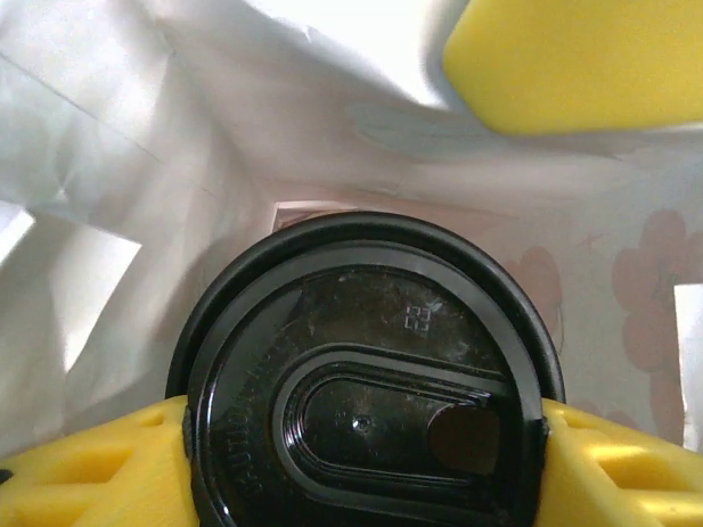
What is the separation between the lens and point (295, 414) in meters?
0.084

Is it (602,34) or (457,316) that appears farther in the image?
(457,316)

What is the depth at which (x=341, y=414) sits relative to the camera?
84 mm

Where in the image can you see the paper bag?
(162,162)

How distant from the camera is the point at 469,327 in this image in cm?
8.6

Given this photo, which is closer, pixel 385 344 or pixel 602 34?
pixel 602 34

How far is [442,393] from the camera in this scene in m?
0.084

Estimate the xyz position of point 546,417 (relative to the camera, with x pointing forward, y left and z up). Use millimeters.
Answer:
(81, -36, -29)

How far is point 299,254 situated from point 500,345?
0.148ft

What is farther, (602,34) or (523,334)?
(523,334)

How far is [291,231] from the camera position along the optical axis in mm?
94

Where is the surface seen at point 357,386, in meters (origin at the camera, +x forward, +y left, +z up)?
(0.085, -0.001, -0.024)

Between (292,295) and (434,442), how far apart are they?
0.128 ft

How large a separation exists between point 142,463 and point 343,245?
0.162 feet

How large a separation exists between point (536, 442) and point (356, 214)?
5.7cm

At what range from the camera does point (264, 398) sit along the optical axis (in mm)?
84

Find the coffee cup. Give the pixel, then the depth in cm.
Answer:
[361, 367], 8.5 cm

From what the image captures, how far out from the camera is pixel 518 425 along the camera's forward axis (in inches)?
3.16

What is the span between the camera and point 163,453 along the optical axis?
72 mm
